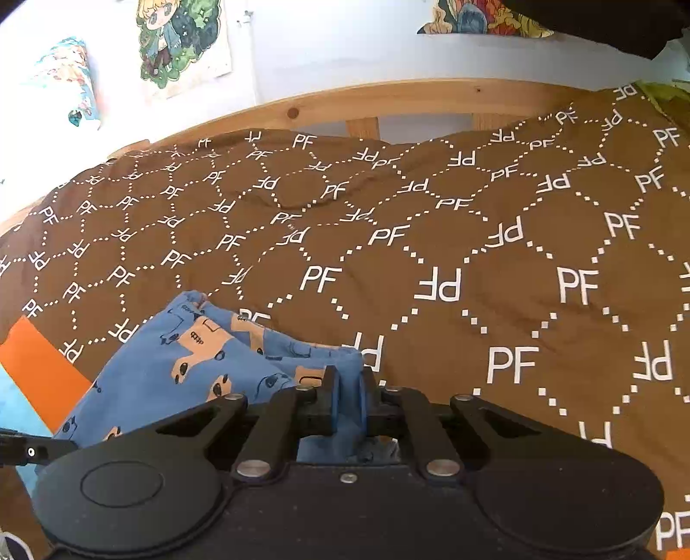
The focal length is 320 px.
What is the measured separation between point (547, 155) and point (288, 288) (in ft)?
0.968

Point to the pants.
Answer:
[194,367]

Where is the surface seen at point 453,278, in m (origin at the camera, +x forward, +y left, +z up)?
(0.226, -0.079, 0.001)

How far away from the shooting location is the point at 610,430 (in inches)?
4.60

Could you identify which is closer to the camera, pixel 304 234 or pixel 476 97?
pixel 304 234

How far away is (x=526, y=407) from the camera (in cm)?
15.4

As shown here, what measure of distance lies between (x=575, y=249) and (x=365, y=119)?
14.69 inches

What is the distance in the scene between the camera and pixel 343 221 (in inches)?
13.52

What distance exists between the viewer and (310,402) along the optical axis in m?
0.095

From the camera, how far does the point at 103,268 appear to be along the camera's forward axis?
31.8 centimetres

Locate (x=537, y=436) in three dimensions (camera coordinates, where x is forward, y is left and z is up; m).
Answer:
(0.060, -0.046, -0.037)

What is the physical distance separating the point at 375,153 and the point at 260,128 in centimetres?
20.7

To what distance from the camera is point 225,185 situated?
17.20 inches

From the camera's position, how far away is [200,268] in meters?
0.344

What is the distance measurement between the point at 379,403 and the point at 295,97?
1.671ft

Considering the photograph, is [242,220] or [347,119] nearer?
[242,220]

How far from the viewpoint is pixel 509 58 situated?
0.384 m

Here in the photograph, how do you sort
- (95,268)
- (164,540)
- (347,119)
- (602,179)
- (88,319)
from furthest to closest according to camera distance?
1. (347,119)
2. (95,268)
3. (88,319)
4. (602,179)
5. (164,540)

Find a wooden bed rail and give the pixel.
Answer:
(388, 99)
